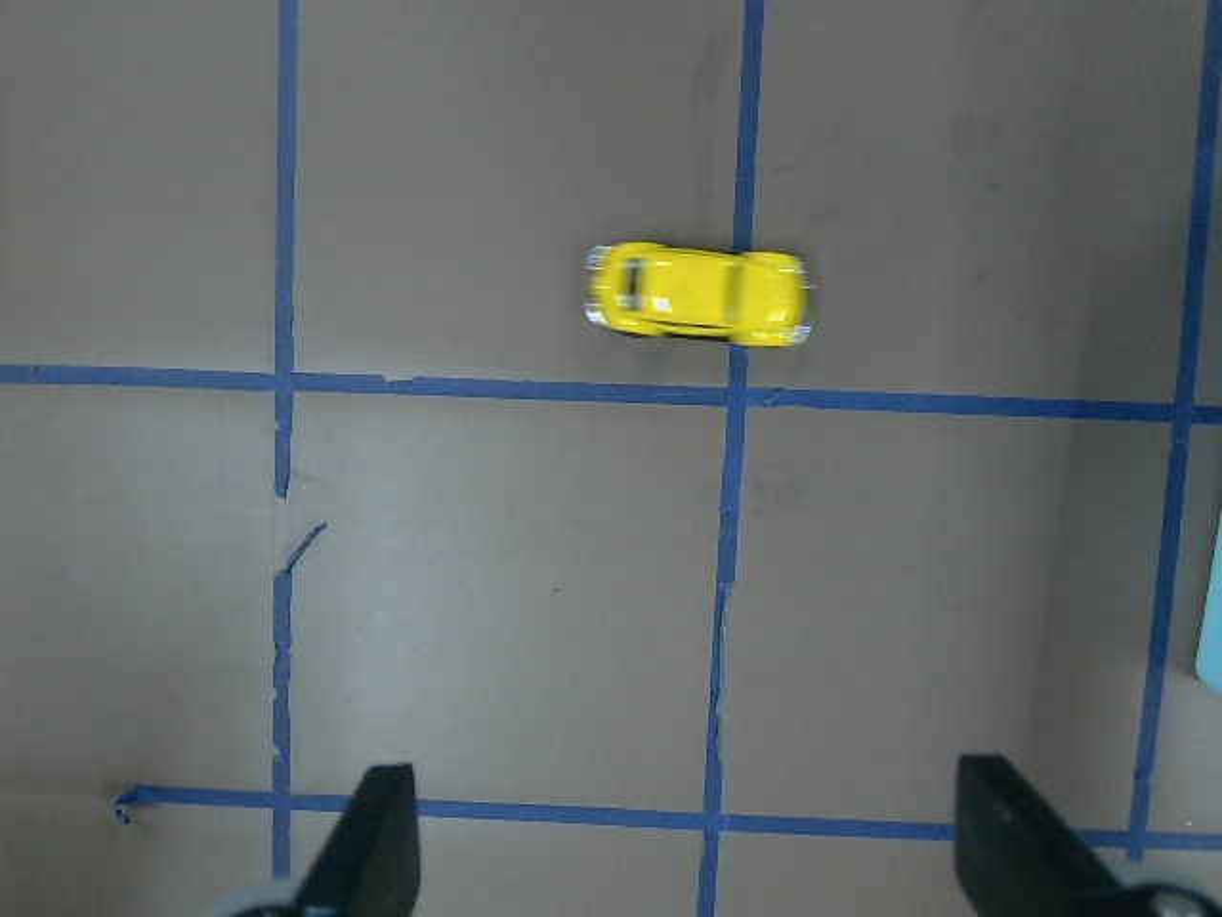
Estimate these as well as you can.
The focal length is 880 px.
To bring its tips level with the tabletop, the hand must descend 32.6 cm.
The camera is 47.9 cm above the tabletop.
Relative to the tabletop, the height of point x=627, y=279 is 1.7 cm.
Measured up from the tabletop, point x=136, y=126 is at 0.0 cm.
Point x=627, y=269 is 1.5 cm above the tabletop.
